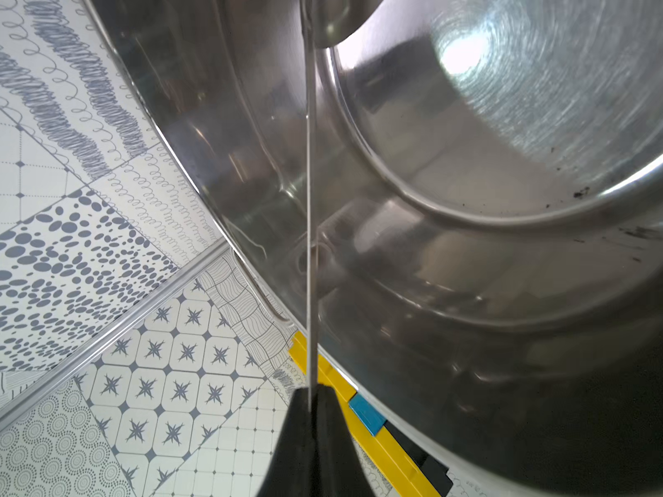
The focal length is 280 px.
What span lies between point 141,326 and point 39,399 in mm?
234

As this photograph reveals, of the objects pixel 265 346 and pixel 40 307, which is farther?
pixel 265 346

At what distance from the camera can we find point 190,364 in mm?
667

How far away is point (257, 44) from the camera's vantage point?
20.2 centimetres

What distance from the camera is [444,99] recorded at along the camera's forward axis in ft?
0.690

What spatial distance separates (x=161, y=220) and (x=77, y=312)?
0.249 m

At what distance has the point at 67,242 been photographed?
394 millimetres

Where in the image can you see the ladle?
(308, 214)

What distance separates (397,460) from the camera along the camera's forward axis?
49.2 cm

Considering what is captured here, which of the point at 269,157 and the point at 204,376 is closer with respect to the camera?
the point at 269,157

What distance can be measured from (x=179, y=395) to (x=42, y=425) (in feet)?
0.950

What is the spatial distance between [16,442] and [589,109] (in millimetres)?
1022

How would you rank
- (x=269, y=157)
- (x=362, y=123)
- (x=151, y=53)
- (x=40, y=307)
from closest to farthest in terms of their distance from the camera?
1. (x=151, y=53)
2. (x=269, y=157)
3. (x=362, y=123)
4. (x=40, y=307)

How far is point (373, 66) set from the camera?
0.234m

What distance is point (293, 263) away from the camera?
0.817 ft

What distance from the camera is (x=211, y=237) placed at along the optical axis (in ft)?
2.351

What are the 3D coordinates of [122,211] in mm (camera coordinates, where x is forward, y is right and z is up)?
(432, -347, 58)

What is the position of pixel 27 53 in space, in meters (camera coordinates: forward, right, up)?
(0.227, -0.277, 0.165)
